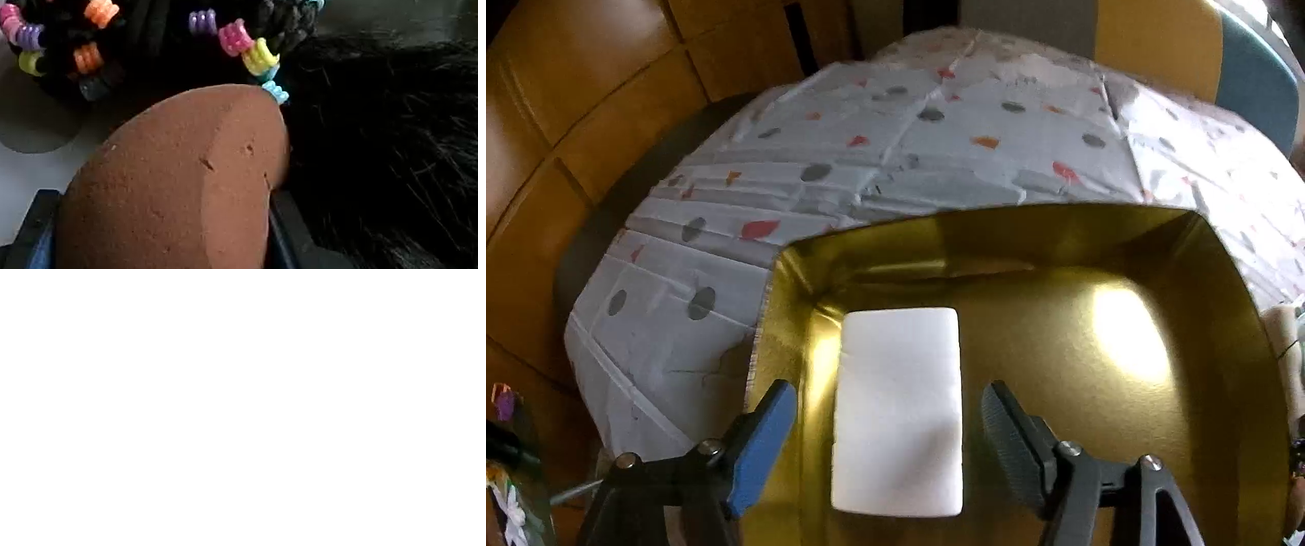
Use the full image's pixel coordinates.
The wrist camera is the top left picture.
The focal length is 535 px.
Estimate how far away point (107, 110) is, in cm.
14.4
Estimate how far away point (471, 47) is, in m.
0.108
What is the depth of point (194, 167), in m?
0.093
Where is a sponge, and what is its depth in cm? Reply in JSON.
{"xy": [174, 215], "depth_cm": 8.9}
